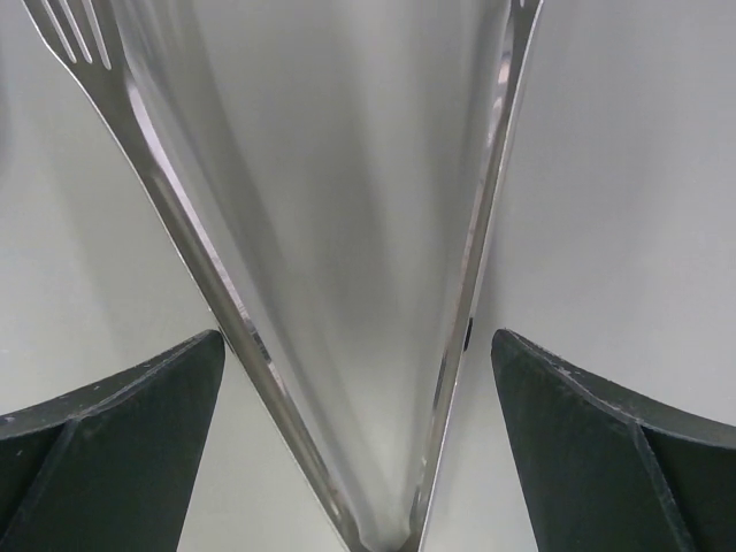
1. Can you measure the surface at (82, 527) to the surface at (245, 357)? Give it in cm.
Close to 10.0 cm.
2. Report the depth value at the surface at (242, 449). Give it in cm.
Estimated at 18.6 cm.
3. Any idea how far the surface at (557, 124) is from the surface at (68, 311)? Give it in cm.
~18.9 cm
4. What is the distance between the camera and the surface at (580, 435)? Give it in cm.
The surface at (580, 435) sits about 9.0 cm away.
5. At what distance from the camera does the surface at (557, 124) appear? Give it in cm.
I'd estimate 15.0 cm.
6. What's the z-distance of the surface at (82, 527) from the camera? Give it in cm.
Around 7.5 cm.
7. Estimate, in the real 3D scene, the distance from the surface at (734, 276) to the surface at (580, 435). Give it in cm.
Close to 12.3 cm.
